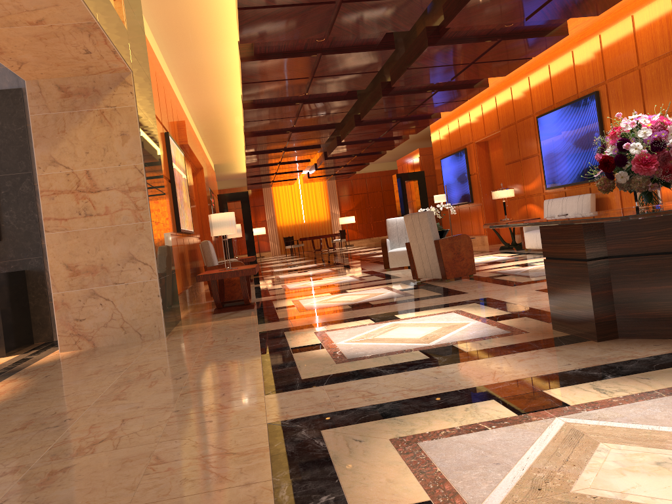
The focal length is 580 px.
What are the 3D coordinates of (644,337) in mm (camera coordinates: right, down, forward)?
(1801, 635, 3392)

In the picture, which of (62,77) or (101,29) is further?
(62,77)

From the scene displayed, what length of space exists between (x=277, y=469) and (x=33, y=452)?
1.34 metres

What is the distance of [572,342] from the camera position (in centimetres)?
352

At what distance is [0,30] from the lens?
14.8ft

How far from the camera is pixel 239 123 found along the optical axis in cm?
1617

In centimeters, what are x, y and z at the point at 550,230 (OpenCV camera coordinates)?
(141, 1, 383)

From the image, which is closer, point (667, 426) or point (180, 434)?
point (667, 426)

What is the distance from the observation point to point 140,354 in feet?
16.7

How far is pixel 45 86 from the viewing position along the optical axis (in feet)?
19.1

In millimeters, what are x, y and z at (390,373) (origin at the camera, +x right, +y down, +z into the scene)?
(313, 834, 3361)

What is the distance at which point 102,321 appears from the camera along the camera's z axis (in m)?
5.85

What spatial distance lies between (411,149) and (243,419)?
25178 millimetres

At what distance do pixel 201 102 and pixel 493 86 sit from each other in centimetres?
670

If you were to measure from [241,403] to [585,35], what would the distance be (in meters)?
9.09

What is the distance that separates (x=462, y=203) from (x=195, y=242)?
25.7 feet

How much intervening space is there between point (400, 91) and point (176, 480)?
982 cm

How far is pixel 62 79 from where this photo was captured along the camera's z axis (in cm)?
585

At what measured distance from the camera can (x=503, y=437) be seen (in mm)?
2197

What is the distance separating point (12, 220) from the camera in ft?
22.1

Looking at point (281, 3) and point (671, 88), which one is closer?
point (281, 3)

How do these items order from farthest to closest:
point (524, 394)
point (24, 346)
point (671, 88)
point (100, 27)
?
point (671, 88) > point (24, 346) > point (100, 27) > point (524, 394)

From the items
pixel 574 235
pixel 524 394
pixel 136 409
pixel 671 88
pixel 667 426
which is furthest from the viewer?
pixel 671 88
